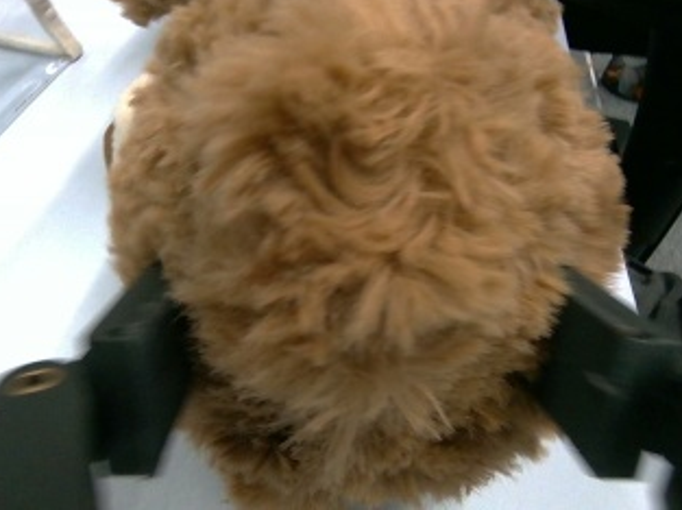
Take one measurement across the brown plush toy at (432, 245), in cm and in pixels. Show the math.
Real size ≈ 9.8 cm
Edges: (115, 249), (622, 243)
Size in the image = sqrt((622 - 115)^2 + (249 - 243)^2) = 507 px
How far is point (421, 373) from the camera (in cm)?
7.0
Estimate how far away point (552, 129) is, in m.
0.08
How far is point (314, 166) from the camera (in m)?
0.07
